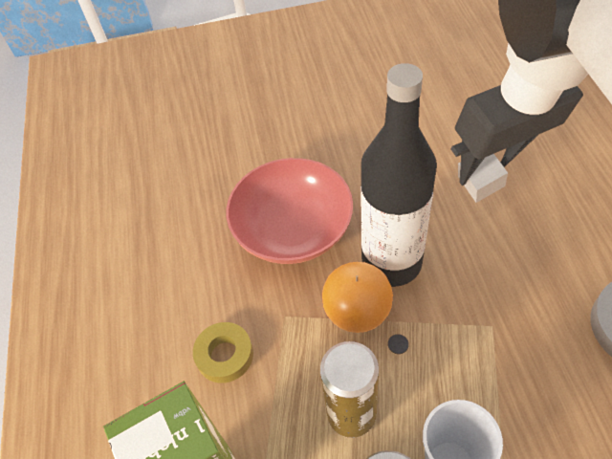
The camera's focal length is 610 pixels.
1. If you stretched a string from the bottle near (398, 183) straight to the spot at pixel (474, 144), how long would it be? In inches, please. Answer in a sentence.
The direct distance between the bottle near (398, 183) and the spot at pixel (474, 144) works out to 3.5 inches.
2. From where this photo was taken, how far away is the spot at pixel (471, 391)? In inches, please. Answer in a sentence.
Looking through the camera, the spot at pixel (471, 391) is about 26.0 inches away.
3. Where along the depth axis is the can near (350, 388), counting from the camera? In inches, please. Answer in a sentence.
The photo places the can near (350, 388) at a depth of 21.1 inches.
